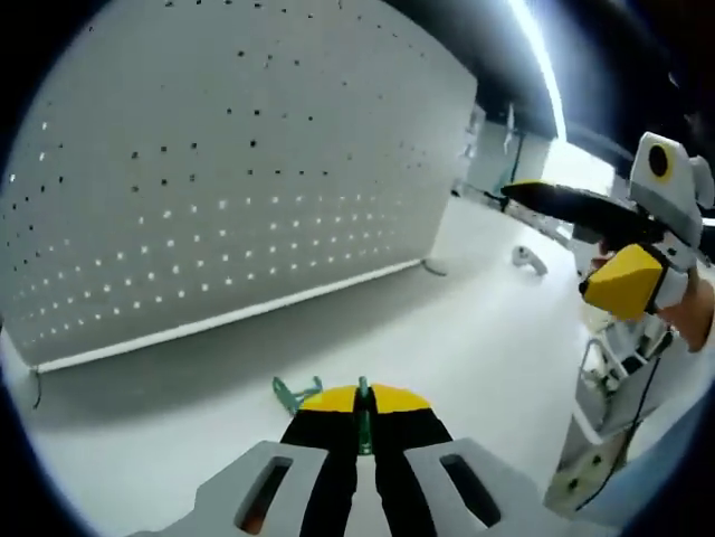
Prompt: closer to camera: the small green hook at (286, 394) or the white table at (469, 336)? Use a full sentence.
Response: In the comparison between the small green hook at (286, 394) and the white table at (469, 336), the closer to the camera is the small green hook.

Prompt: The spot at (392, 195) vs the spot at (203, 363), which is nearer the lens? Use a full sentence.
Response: Of the spot at (203, 363) and the spot at (392, 195), the one nearer the lens is the spot at (203, 363).

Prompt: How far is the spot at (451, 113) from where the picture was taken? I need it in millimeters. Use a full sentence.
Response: The distance from the camera to the spot at (451, 113) is 288 mm.

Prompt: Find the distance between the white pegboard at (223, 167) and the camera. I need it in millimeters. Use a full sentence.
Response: Measured from the camera, the white pegboard at (223, 167) is 155 mm away.

